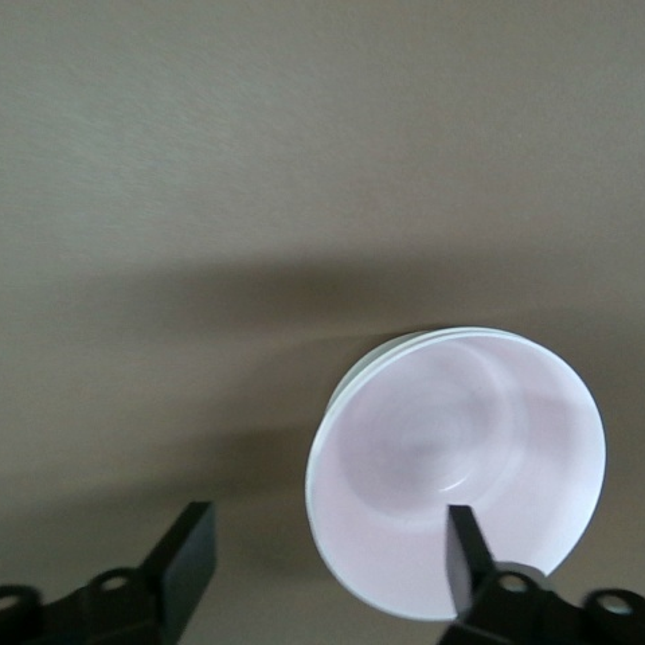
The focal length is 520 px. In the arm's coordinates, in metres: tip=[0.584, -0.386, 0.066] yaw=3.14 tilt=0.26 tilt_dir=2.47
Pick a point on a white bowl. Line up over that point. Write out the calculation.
White bowl: pixel (461, 415)
Where the gripper would land: (316, 469)
Gap right in the image: about 0.072 m
Gap up in the image: about 0.001 m
Image right, in the arm's axes = (cos(yaw), sin(yaw)) = (cos(3.14), sin(3.14)) = (-1.000, 0.002)
Image up, in the arm's axes = (-sin(yaw), cos(yaw)) = (-0.002, -1.000)
Move = gap right * image right + gap up * image up = 0.072 * (-1.000, 0.002) + 0.001 * (-0.002, -1.000) = (-0.072, -0.001) m
Goal = tip + move = (0.584, -0.386) + (-0.072, -0.001) = (0.512, -0.387) m
Length of the move = sqrt((-0.072)^2 + (-0.001)^2) = 0.072 m
Lined up before moving (within 0.02 m)? 0.072 >= 0.02, so no
